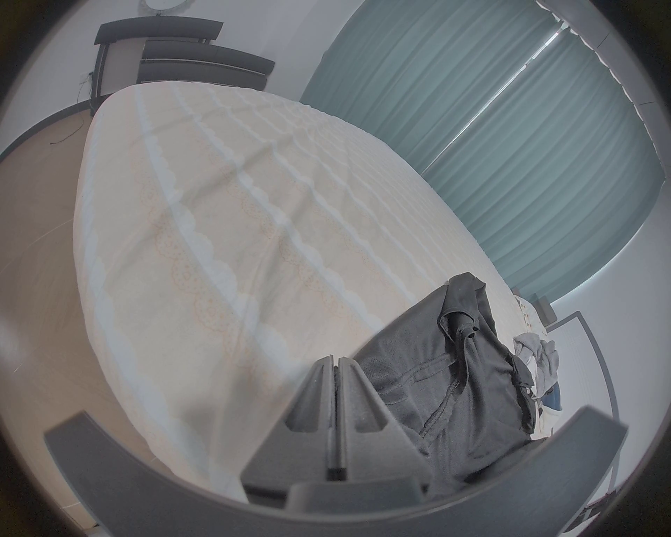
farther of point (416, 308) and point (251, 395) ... point (416, 308)
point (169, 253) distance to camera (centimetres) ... 9.3
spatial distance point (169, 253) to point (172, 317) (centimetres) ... 4.3
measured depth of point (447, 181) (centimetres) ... 125.3
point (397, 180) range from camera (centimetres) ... 51.4
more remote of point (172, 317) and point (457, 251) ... point (457, 251)
